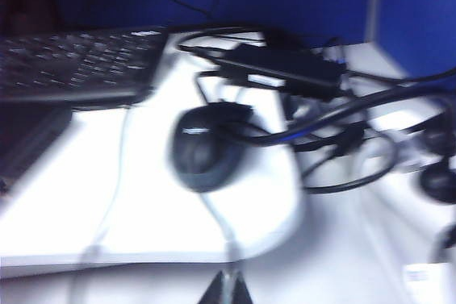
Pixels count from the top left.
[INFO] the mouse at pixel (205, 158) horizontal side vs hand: left
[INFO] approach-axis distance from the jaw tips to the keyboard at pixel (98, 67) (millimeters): 327
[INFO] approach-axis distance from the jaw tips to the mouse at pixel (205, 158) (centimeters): 14.3
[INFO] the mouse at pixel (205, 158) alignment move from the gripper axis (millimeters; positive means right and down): [-34, 65]
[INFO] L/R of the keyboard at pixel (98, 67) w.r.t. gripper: left
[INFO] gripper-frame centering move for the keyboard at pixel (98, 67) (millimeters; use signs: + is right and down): [-184, 73]
